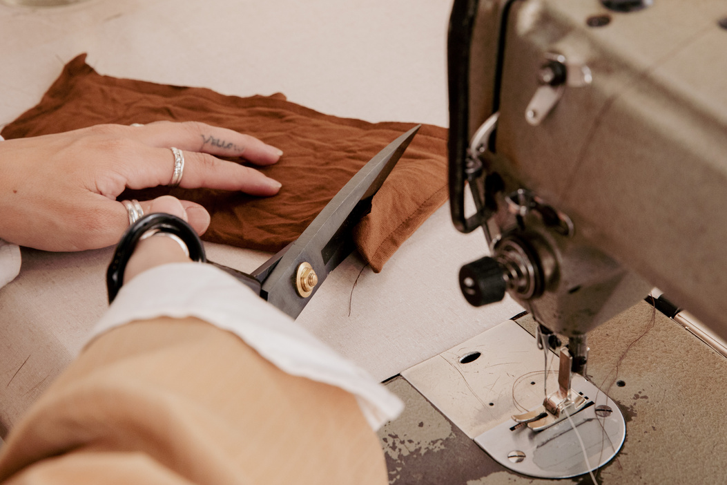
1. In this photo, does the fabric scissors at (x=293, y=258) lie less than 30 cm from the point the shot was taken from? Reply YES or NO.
NO.
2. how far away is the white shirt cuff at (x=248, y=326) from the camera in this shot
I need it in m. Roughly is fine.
Close to 0.39 m.
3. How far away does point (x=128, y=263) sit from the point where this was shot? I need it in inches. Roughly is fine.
Somewhere near 17 in.
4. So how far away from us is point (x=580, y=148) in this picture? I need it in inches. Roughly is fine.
Its depth is about 16 in.
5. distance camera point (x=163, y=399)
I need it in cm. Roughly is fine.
Close to 36 cm.
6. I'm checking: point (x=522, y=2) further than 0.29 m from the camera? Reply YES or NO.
YES.
